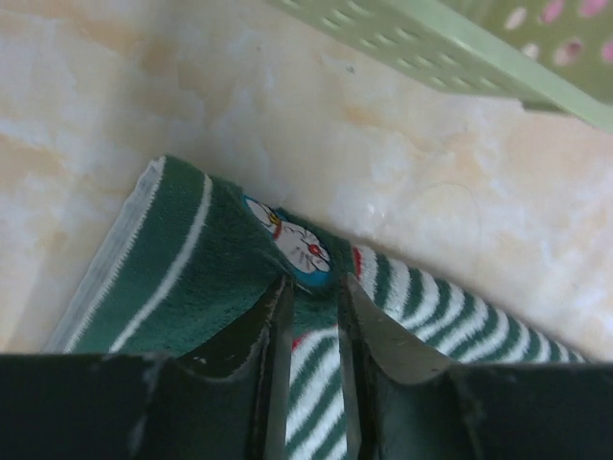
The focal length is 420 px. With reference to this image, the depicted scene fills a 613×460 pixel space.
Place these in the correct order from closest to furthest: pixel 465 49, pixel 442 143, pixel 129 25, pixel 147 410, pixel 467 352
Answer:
pixel 147 410
pixel 465 49
pixel 129 25
pixel 442 143
pixel 467 352

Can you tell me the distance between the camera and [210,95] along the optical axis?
0.154 meters

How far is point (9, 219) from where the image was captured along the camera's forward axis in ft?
0.503

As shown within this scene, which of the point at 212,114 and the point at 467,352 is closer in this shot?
the point at 212,114

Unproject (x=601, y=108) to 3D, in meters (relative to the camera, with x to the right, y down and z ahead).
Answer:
(0.068, -0.028, 0.093)

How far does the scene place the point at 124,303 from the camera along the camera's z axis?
0.144 meters

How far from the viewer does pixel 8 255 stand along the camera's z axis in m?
0.157

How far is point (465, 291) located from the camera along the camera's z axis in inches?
7.92

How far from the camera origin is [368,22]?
0.114m

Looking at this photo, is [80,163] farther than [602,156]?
No

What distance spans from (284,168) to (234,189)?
0.080 ft

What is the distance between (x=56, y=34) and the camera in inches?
5.47

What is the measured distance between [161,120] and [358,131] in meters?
0.077

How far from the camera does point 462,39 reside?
0.082m

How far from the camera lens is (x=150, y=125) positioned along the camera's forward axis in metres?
0.153

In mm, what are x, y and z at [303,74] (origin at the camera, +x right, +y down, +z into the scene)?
(-1, -60, 158)

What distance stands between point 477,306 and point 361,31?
0.460 ft

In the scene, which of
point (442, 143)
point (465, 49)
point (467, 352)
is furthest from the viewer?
point (467, 352)

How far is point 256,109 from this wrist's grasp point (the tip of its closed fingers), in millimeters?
70

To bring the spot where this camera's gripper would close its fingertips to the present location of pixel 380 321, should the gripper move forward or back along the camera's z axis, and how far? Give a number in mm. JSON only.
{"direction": "back", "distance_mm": 50}

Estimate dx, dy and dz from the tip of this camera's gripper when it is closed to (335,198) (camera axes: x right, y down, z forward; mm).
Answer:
(9, -32, 27)

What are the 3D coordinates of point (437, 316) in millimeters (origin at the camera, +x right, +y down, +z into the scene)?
(61, 40, 190)

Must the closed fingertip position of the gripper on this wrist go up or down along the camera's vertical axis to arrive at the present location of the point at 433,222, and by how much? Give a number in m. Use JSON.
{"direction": "up", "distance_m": 0.023}

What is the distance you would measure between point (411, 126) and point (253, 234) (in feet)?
0.270

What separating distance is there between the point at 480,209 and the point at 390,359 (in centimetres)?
13.8
